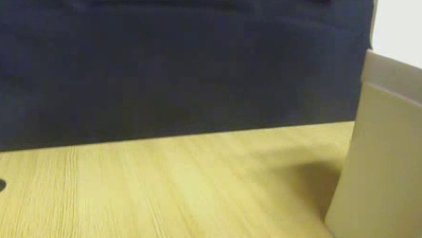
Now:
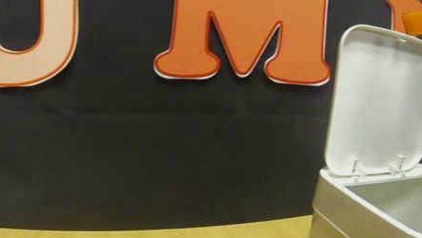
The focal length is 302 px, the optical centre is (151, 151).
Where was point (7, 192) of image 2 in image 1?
[0, 106]
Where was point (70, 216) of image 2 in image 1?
[74, 128]
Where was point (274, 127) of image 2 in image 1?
[285, 34]
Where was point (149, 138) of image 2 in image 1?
[167, 36]
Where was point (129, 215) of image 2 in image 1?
[139, 123]
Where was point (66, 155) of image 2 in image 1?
[74, 55]
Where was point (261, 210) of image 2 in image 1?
[268, 117]
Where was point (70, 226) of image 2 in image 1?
[74, 140]
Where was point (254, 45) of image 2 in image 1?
out of view
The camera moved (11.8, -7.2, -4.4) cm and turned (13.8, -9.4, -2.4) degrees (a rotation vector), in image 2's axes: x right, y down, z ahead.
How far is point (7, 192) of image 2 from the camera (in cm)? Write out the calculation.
In image 1: (0, 106)
Lens distortion: too large to triangulate
Depth ≈ 57.5 cm
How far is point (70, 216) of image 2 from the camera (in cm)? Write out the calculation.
In image 1: (74, 128)
Lens distortion: too large to triangulate
Depth ≈ 60.8 cm
